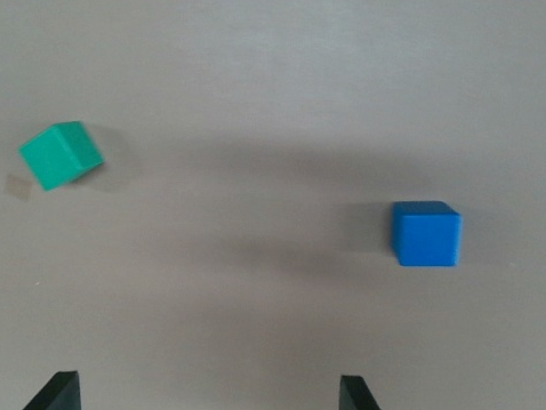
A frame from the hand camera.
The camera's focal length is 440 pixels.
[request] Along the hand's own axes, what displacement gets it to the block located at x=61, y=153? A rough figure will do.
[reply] Move 6 inches to the left, 4 inches up and 11 inches forward.
